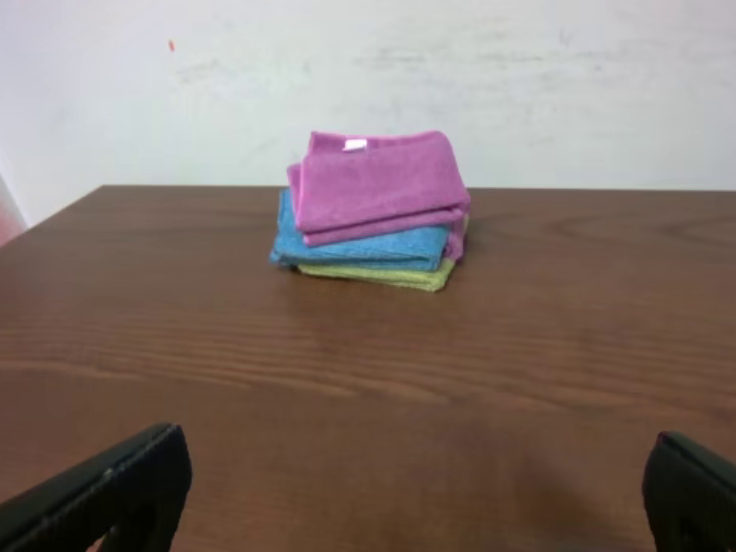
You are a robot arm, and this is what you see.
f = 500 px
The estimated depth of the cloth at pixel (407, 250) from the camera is 40.9 cm.
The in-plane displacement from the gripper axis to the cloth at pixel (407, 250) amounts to 0.5 cm left and 8.8 cm down.
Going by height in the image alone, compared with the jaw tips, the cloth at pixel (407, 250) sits higher.
